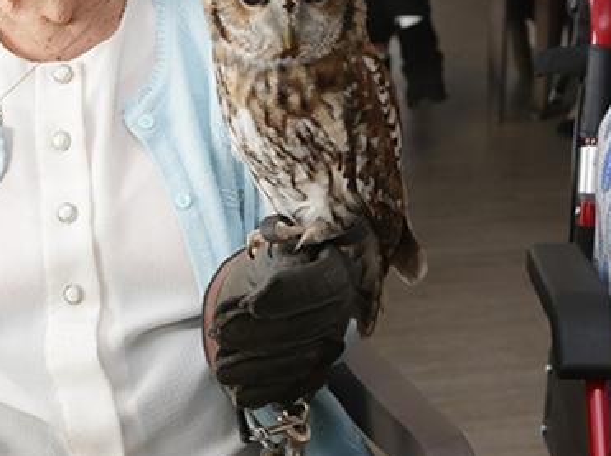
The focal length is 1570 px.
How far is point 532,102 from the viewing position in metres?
4.58

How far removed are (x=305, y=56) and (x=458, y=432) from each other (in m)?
0.46

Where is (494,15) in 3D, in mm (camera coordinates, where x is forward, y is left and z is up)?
(4369, -531, 597)

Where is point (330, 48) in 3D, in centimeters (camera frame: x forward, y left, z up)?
(104, -2, 12)

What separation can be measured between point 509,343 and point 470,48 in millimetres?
2233

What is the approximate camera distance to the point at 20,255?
4.72 feet

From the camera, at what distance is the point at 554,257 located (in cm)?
158

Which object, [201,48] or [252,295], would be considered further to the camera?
[201,48]

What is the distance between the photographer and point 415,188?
3.97 m

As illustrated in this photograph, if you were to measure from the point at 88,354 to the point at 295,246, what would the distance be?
32 centimetres

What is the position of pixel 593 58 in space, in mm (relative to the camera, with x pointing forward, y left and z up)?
(1854, -344, 203)

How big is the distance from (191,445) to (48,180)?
0.28 meters

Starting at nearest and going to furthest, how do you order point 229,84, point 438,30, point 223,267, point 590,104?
point 229,84
point 223,267
point 590,104
point 438,30

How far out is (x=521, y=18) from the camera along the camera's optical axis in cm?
454

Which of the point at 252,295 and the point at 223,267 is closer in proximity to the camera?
the point at 252,295

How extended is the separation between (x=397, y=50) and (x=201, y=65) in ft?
11.3

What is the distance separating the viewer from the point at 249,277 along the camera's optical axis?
120cm

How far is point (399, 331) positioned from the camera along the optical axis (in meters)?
3.18

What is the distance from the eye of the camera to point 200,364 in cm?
145

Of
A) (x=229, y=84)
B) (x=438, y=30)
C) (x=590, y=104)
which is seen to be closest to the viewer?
(x=229, y=84)

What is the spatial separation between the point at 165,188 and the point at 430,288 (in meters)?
1.98

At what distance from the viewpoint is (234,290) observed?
1.22 m

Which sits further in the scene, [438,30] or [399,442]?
[438,30]
